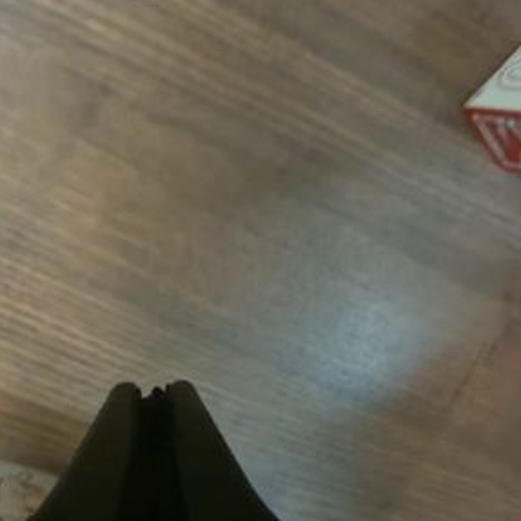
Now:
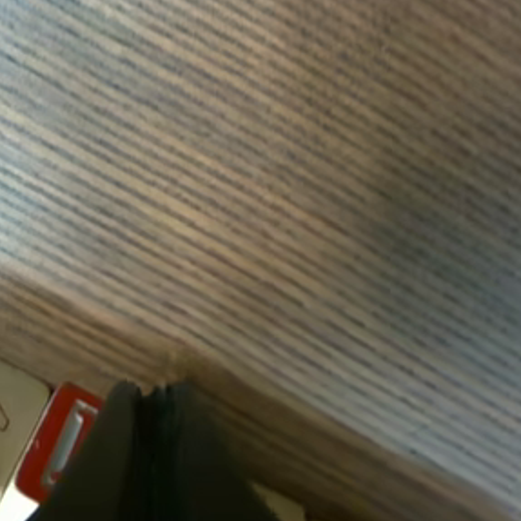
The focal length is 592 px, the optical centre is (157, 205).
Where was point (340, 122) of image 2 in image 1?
[44, 210]
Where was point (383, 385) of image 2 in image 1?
[97, 375]
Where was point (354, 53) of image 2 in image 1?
[46, 169]
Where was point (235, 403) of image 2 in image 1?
[0, 409]
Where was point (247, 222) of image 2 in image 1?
out of view
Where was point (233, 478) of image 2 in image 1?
on the gripper
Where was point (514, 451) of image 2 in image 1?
hidden
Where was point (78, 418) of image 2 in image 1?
out of view
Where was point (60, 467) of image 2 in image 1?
out of view
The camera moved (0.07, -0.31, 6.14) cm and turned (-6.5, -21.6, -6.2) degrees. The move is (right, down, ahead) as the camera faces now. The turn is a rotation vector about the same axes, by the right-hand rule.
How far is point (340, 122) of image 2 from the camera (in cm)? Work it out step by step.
Match in image 1: (44, 210)
Lens distortion: small
Without the rotation = (44, 210) rotated by (6.5, 21.6, 6.2) degrees = (274, 142)
Shift in x = 274 - 340 = -66 px
Pixels from centre = 274 - 157 = 117 px
Depth = (focal length * move right - pixels from centre * move ahead) / shift = (592 * 0.07 - 117 * 6.14) / (-66) = (41.44 - 718.38) / (-66) = -676.94 / (-66) = 10.3 cm
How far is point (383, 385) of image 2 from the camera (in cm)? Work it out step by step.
Match in image 1: (97, 375)
Lens distortion: small
Without the rotation = (97, 375) rotated by (6.5, 21.6, 6.2) degrees = (308, 312)
Shift in x = 308 - 383 = -75 px
Pixels from centre = 308 - 157 = 151 px
Depth = (focal length * move right - pixels from centre * move ahead) / shift = (592 * 0.07 - 151 * 6.14) / (-75) = (41.44 - 927.14) / (-75) = -885.7 / (-75) = 11.8 cm
